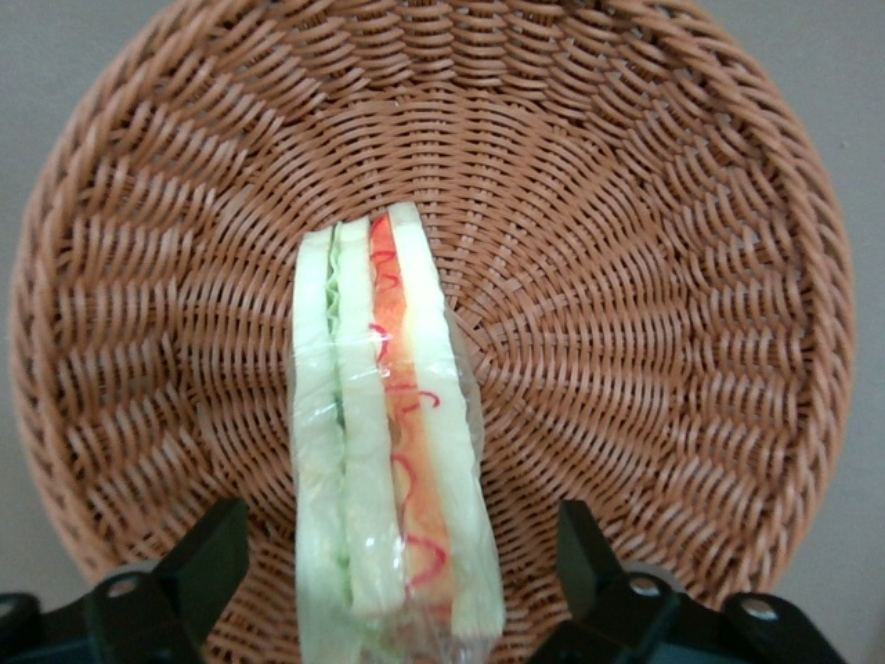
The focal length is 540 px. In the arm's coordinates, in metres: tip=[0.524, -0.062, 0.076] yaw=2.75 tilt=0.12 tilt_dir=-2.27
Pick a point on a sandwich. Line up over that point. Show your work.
Sandwich: at (386, 443)
Spot straight below the gripper: (406, 511)
Offset right in the image: about -0.004 m
Offset up in the image: about 0.028 m
Image right, in the arm's axes = (cos(yaw), sin(yaw)) = (cos(2.75), sin(2.75)) = (-0.924, 0.382)
Image up, in the arm's axes = (-sin(yaw), cos(yaw)) = (-0.382, -0.924)
Move = offset right * image right + offset up * image up = -0.004 * (-0.924, 0.382) + 0.028 * (-0.382, -0.924) = (-0.007, -0.027) m
New position = tip + move = (0.524, -0.062) + (-0.007, -0.027) = (0.517, -0.089) m
Distance to move = sqrt((-0.007)^2 + (-0.027)^2) = 0.028 m
Lined up before moving (within 0.02 m)? 0.028 >= 0.02, so no
